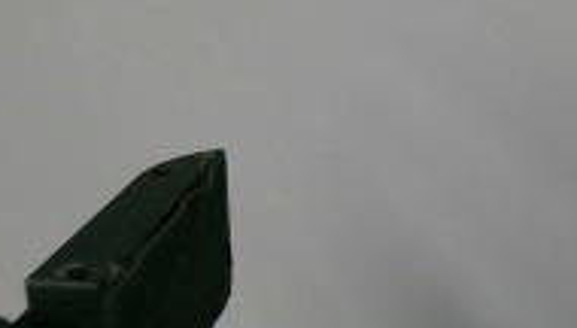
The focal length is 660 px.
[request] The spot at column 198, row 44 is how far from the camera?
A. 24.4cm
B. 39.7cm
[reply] A.
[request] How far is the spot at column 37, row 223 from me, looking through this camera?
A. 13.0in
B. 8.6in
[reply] B.
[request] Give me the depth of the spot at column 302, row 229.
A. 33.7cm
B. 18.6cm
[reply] B.
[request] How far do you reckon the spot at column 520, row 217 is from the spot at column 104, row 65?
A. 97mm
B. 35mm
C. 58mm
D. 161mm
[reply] D.
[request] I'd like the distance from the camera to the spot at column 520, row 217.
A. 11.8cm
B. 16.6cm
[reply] B.
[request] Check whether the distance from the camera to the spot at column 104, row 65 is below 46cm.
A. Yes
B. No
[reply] A.
